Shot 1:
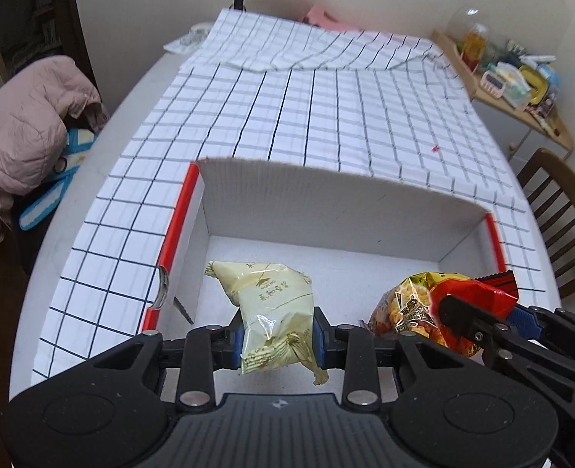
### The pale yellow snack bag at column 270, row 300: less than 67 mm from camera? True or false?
False

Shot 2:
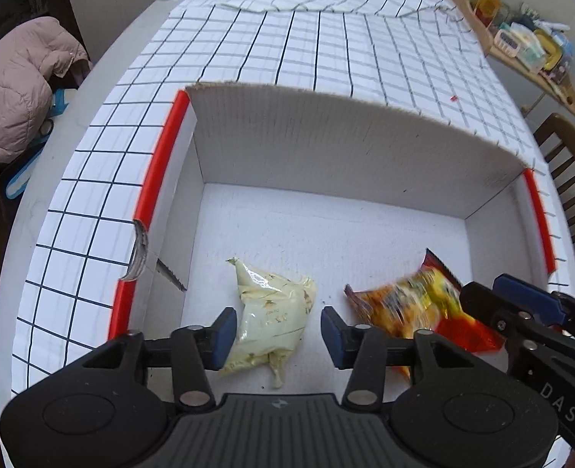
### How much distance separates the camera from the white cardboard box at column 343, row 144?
195 mm

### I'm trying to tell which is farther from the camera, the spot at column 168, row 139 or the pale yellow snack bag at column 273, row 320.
The pale yellow snack bag at column 273, row 320

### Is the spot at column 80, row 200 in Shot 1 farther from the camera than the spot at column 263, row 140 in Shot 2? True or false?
True

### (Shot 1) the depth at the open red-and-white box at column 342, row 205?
247 mm

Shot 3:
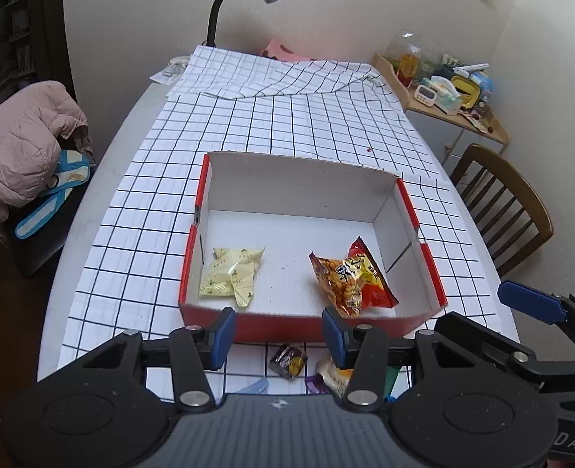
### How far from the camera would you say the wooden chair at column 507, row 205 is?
821 mm

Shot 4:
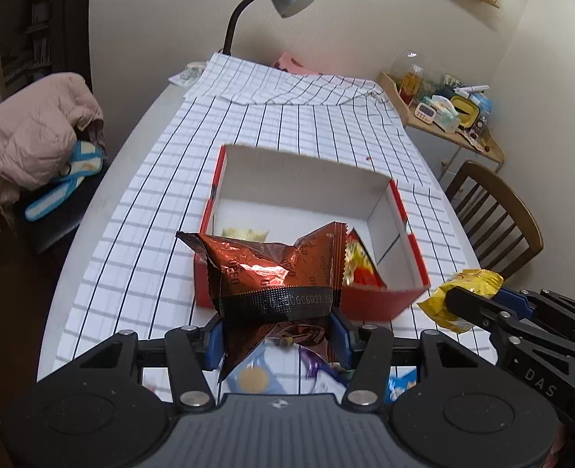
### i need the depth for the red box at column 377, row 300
322 mm

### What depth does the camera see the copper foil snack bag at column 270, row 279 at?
127 mm

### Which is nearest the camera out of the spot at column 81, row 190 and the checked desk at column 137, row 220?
The checked desk at column 137, row 220

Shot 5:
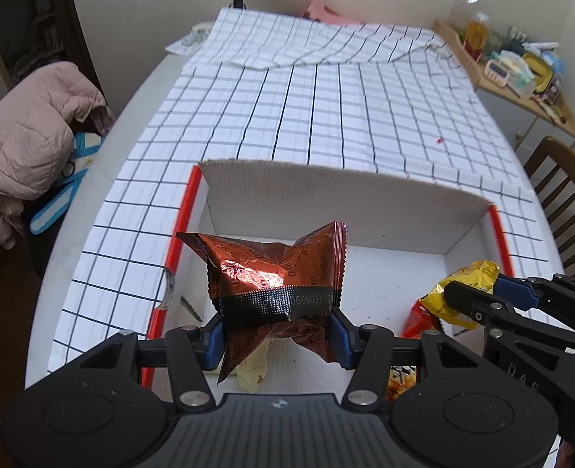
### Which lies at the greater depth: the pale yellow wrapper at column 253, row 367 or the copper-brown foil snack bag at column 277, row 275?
The pale yellow wrapper

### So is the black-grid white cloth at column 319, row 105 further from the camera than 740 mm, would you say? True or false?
False

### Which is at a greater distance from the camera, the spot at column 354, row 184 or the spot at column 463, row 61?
The spot at column 463, row 61

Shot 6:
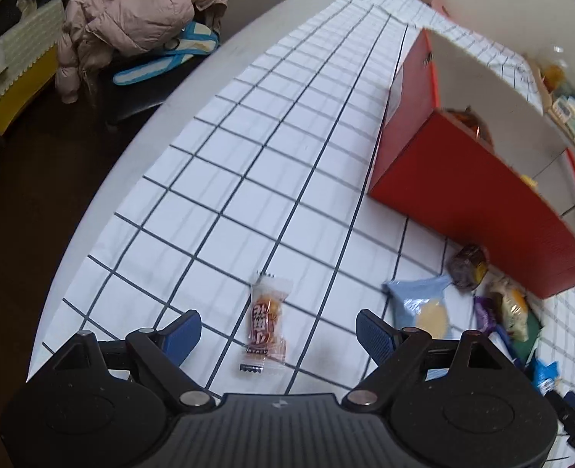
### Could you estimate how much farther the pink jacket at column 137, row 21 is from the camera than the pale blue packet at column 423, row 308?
347 mm

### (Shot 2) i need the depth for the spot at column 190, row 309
204 mm

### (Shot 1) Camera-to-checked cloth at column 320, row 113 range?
443 mm

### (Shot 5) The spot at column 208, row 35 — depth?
580 mm

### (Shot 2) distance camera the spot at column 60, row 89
592 mm

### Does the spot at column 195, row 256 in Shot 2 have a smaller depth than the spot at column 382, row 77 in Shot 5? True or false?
True

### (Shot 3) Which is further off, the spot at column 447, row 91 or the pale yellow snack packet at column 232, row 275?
The spot at column 447, row 91

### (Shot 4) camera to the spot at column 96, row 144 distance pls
940 mm

